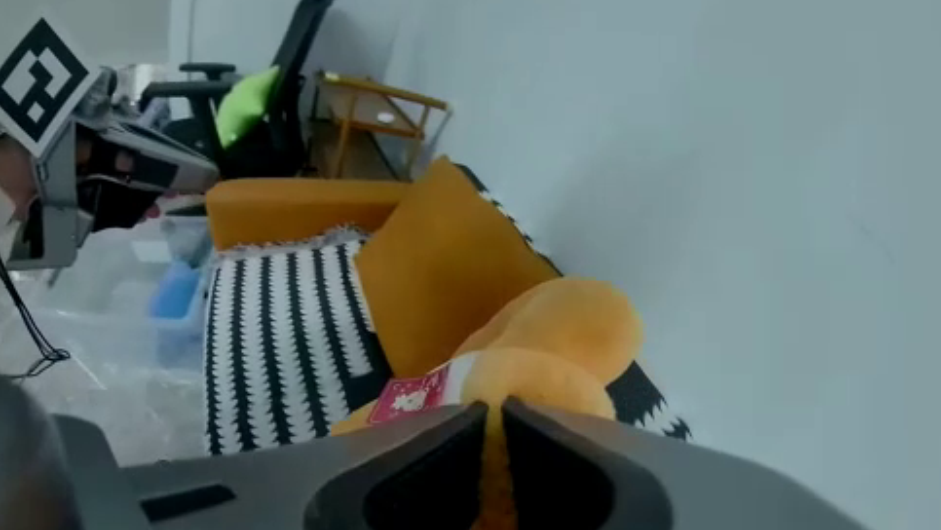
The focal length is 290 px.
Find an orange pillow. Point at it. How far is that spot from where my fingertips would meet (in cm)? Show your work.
Where the fingertips would meet: pixel (483, 397), depth ≈ 10.7 cm
Orange pillow: pixel (449, 258), depth ≈ 52.0 cm
Ahead = object depth − fingertip depth = 52.0 − 10.7 = 41.3 cm
Right of the fingertips ≈ -8.6 cm
Down from the fingertips ≈ -5.4 cm
Total distance = √(ahead² + right² + down²) = √(41.3² + (-8.6)² + (-5.4)²) = 42.5 cm
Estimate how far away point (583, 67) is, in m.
0.49
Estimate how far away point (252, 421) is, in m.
0.37
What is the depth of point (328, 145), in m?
1.05
